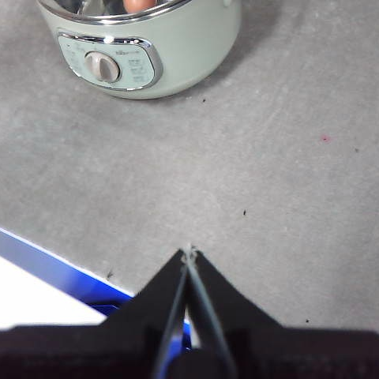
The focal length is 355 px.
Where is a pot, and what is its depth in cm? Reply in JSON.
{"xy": [169, 47], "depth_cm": 38.3}
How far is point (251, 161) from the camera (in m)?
0.419
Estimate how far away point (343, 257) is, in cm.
36.0
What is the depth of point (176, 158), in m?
0.433
